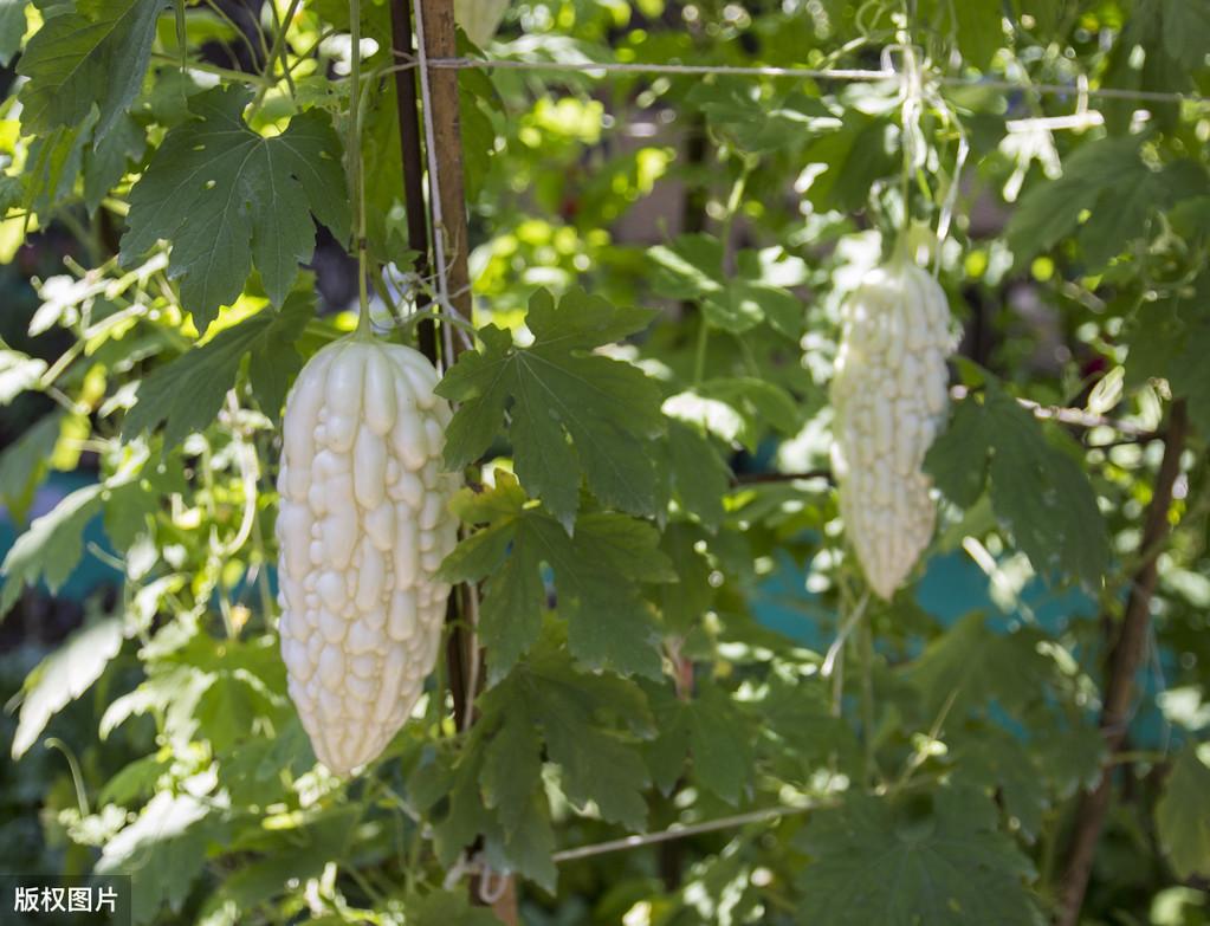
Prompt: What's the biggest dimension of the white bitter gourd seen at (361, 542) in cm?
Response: 19.8 cm

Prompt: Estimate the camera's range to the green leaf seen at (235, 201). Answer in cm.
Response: 87.8 cm

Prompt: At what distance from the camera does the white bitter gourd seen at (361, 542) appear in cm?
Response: 87.4 cm

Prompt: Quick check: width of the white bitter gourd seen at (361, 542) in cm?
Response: 8.0 cm

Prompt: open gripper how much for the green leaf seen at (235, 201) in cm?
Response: 11.3 cm

